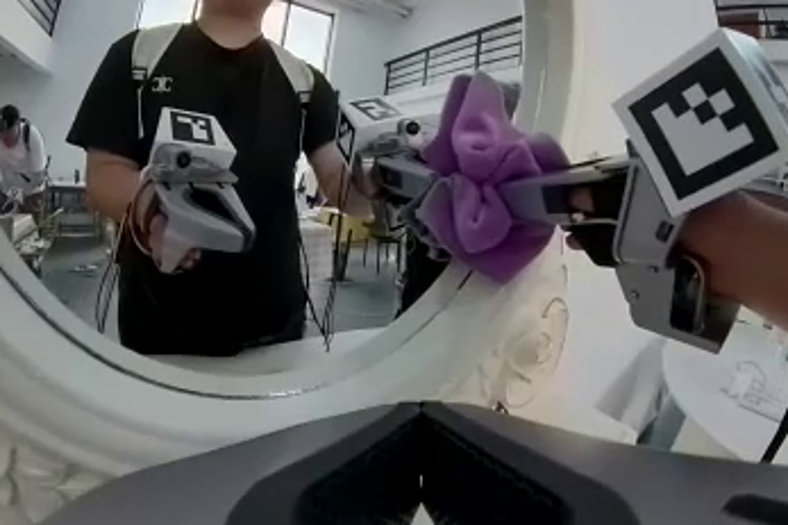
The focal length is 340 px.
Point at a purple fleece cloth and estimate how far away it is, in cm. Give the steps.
Position in the image: (478, 151)
Edges: (432, 231), (528, 135)
Span in the image = sqrt((528 - 432)^2 + (231 - 135)^2) = 136 px
True span ≈ 10.7 cm
Distance from the camera = focal length * true span / span in the image = 340 * 10.7 / 136 = 26.7 cm
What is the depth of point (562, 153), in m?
0.27
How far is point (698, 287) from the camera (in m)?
0.17
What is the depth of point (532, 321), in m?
0.35
